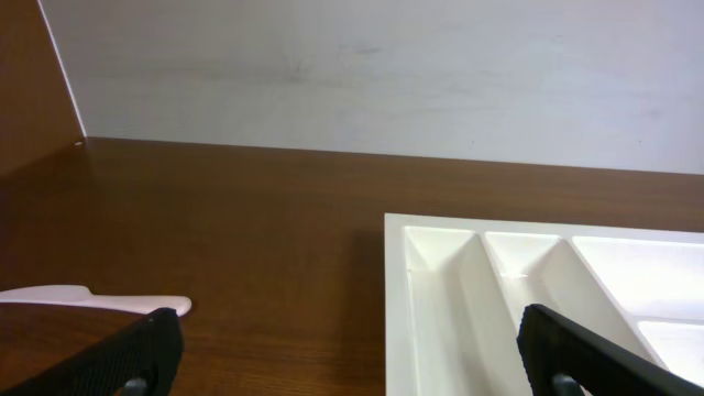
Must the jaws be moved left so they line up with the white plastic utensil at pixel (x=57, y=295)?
yes
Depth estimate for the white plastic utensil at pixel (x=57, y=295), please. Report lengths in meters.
0.321
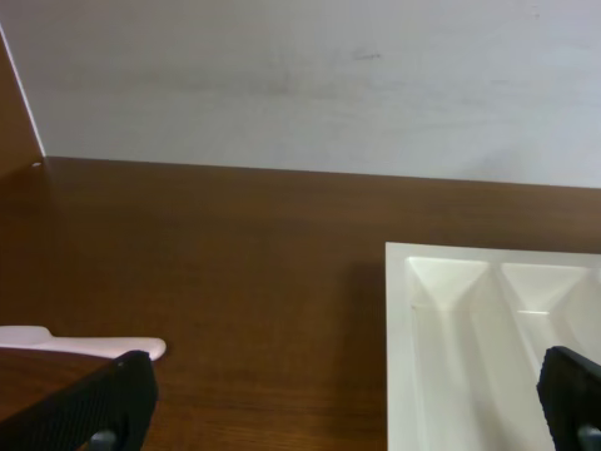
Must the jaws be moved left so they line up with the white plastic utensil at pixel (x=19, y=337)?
yes
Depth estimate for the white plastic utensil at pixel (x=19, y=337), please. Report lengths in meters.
0.320
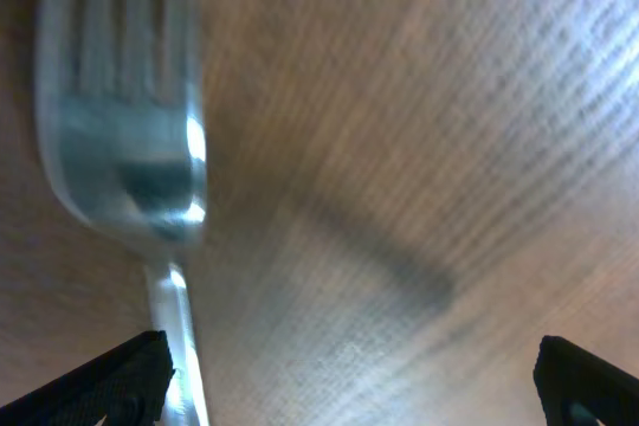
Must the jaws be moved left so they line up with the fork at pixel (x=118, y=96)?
yes
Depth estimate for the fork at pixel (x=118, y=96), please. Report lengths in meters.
0.079
